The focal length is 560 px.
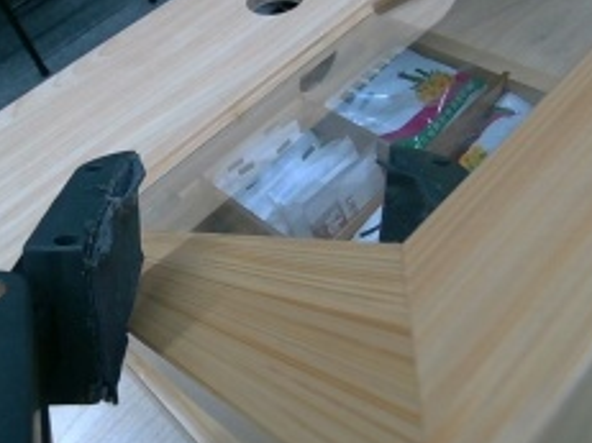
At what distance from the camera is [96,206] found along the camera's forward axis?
3.70 inches

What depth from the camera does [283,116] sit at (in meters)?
0.280

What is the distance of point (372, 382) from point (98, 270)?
4.5cm

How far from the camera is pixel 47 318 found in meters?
0.083

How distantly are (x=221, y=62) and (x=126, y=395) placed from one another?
26.6 centimetres

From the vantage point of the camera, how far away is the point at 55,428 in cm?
26.2

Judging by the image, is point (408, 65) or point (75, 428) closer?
point (75, 428)

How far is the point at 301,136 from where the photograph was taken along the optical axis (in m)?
0.280

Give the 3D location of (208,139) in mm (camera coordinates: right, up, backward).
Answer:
(-43, 40, -266)

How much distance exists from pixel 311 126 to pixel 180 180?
0.073 meters

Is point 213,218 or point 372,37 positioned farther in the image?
point 372,37

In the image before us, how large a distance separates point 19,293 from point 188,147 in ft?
0.628

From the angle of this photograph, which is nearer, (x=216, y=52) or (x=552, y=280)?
(x=552, y=280)

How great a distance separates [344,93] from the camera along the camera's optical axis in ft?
0.962

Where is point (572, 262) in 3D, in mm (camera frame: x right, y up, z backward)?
(32, -5, -69)

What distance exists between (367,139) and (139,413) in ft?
0.563

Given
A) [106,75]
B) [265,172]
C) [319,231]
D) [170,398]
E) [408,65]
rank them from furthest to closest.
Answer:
[106,75] → [408,65] → [265,172] → [319,231] → [170,398]

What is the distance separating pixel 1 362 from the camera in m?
0.062

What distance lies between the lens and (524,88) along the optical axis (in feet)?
0.904

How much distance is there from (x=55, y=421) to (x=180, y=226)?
0.119 m

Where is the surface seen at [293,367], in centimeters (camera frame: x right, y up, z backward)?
(-0.1, -2.1, -7.9)

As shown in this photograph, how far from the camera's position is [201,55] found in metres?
0.438

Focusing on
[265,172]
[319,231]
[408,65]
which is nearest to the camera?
[319,231]
